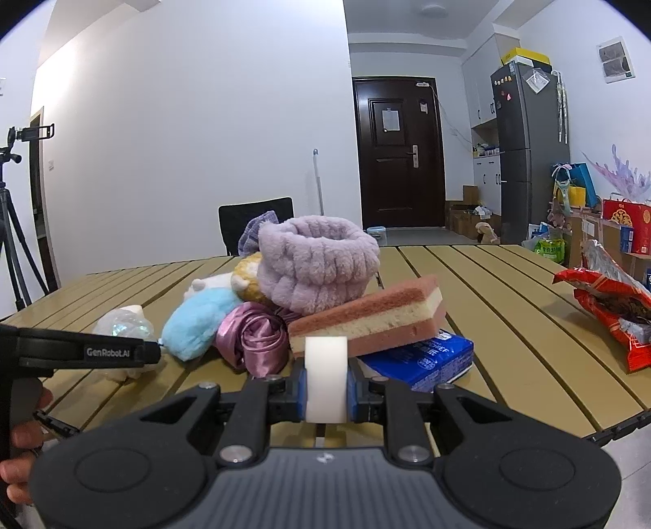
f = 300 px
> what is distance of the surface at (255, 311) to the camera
It's roughly 229 mm from the lens.
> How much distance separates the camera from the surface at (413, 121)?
About 3425 mm from the camera.
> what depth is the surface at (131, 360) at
148 mm.
